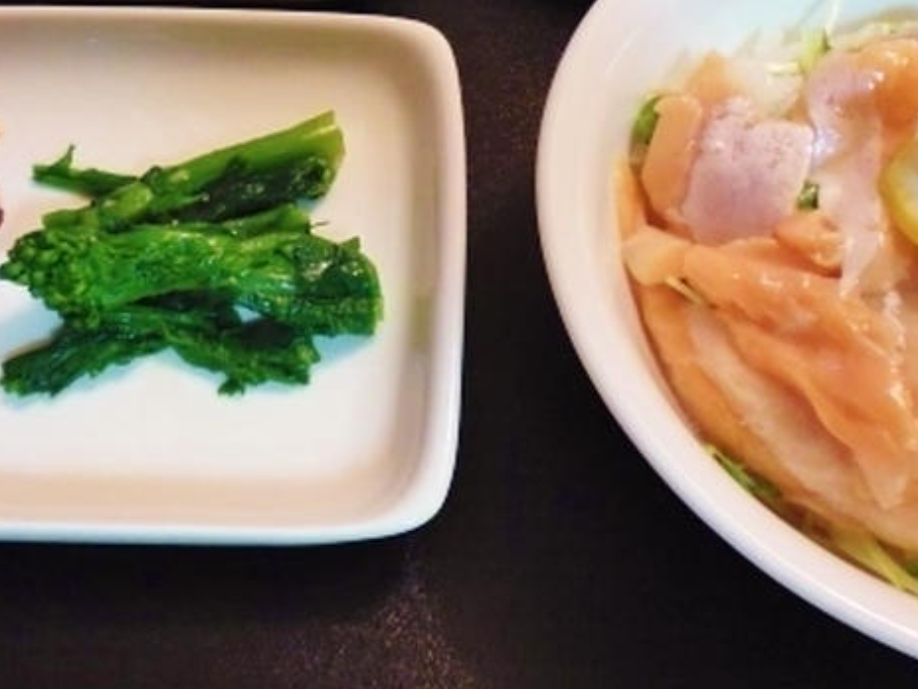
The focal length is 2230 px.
Operator: Now find how far the blanched broccolini at (196, 264) is from the point at (135, 323).
Robot: 17 mm
Operator: Measure the straight-line distance from the point at (256, 375) to the point at (705, 185).
Robot: approx 96 mm
Operator: What's the depth to the blanched broccolini at (196, 264)?
Robot: Its depth is about 451 mm.
Operator: depth from camera for the point at (135, 323)
Robot: Around 447 mm.
Operator: How far away from the viewer does the point at (818, 28) sit?
Robot: The camera is 465 mm from the point at (818, 28).
Operator: distance from camera to the point at (705, 185)?
Robot: 426 mm from the camera.
